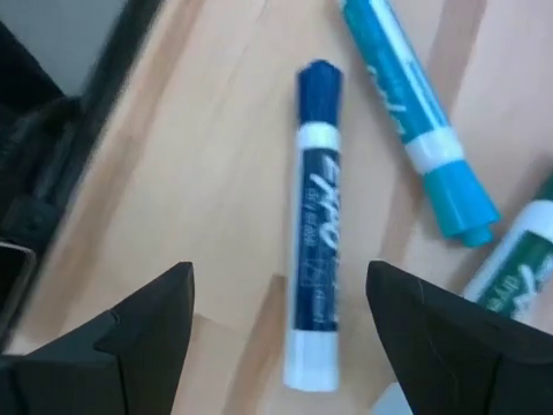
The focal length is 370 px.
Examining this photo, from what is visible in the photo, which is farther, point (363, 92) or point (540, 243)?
point (363, 92)

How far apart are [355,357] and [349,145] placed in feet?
0.26

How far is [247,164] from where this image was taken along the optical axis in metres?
0.16

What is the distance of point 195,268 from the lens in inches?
5.86

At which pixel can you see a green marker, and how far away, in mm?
[542, 225], 124 mm

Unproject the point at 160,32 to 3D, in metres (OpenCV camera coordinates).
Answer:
(-0.056, -0.085, 0.176)

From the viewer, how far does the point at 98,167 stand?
164mm

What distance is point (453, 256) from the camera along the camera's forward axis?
0.458ft

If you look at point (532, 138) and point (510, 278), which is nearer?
point (510, 278)

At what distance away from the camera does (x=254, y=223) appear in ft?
0.49

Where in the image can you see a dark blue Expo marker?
[318, 219]

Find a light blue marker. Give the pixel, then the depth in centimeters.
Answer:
(416, 110), 13.8 centimeters

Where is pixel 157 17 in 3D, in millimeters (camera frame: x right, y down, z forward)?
(-59, -93, 179)

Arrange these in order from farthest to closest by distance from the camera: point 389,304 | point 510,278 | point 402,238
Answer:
point 402,238 → point 510,278 → point 389,304

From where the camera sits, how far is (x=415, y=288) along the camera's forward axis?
87mm

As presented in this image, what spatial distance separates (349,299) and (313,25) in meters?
0.12

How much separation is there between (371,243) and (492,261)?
1.52 inches

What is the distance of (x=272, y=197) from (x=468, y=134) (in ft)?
0.26

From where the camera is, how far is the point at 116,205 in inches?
6.25

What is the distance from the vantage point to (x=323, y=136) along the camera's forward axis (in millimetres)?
139
